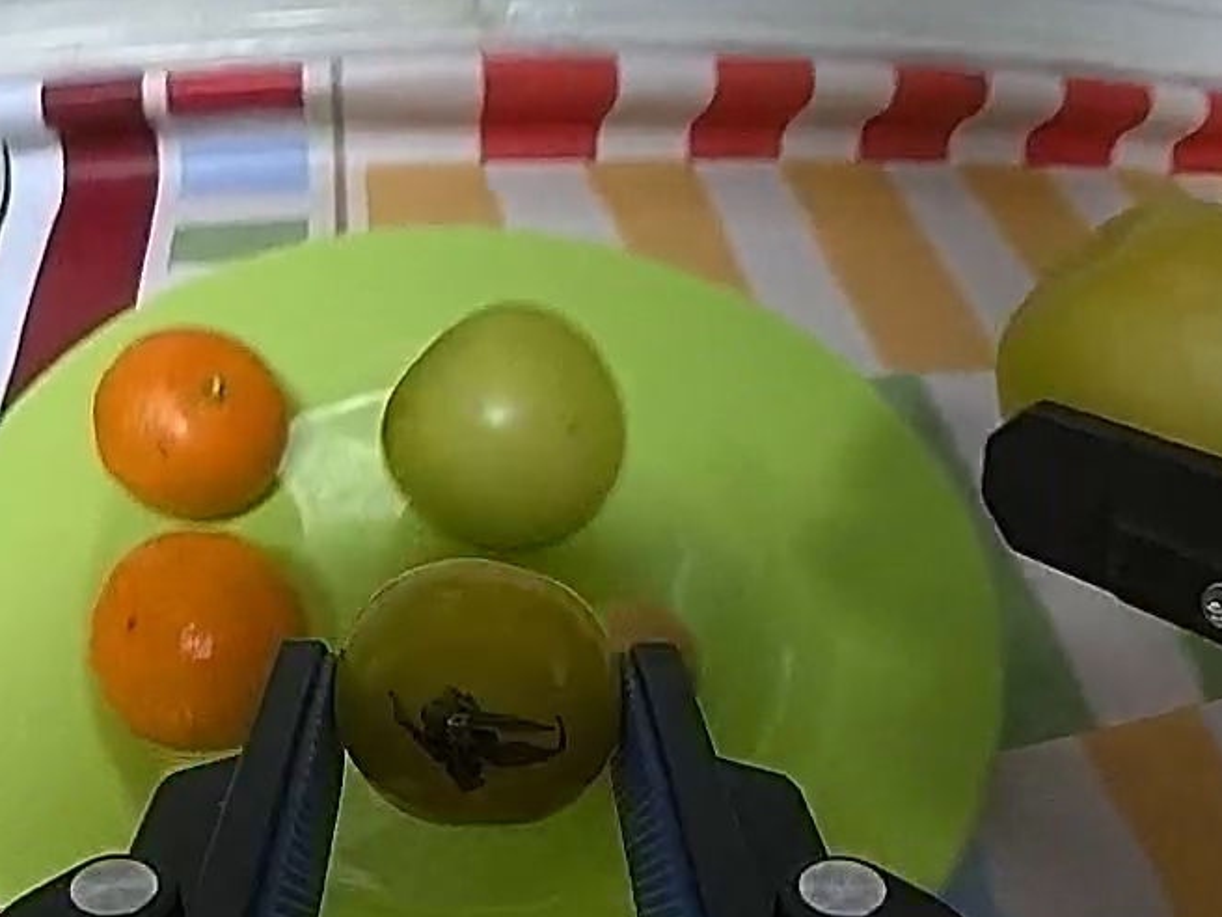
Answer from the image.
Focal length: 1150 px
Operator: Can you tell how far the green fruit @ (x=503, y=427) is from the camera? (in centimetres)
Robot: approx. 22.1 cm
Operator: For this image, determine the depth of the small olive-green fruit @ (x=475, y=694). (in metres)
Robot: approx. 0.109 m
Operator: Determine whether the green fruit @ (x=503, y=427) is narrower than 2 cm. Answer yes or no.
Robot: no
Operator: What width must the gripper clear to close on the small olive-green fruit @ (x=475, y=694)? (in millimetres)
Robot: approx. 28 mm
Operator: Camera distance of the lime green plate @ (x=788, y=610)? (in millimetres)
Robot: approx. 231 mm
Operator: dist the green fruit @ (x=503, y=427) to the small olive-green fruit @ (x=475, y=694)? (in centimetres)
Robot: approx. 11.5 cm
